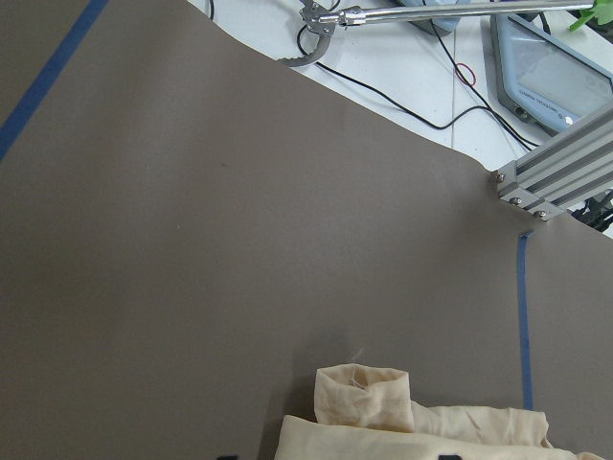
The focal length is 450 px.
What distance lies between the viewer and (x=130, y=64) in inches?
12.09

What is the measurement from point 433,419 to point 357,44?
48.6 centimetres

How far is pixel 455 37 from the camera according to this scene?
2.353 ft

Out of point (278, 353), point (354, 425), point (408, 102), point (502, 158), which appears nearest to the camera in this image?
point (354, 425)

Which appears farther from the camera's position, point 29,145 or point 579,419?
point 579,419

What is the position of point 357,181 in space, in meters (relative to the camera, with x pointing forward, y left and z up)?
(0.358, -0.041, 0.041)

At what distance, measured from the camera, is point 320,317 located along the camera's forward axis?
0.972ft

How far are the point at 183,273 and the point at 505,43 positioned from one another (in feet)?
2.273

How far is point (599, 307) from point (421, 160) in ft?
0.755

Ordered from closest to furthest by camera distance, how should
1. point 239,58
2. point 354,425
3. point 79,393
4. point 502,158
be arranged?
point 79,393 → point 354,425 → point 239,58 → point 502,158

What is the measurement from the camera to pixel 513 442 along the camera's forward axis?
321mm

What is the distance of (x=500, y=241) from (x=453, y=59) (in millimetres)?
400

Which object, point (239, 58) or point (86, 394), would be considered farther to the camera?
point (239, 58)

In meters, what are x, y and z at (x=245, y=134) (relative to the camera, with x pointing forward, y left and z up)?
(0.327, 0.045, 0.072)

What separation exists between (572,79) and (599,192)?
0.508 metres

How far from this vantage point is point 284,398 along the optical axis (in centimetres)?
26.5

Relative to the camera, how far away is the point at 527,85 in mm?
705

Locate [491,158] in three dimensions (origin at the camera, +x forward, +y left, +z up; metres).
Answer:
(0.633, -0.263, 0.105)

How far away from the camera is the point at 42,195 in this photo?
249 millimetres

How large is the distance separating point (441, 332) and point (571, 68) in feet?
2.316

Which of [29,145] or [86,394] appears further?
[29,145]

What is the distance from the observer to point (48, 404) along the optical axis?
213 millimetres

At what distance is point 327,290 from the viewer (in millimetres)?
307
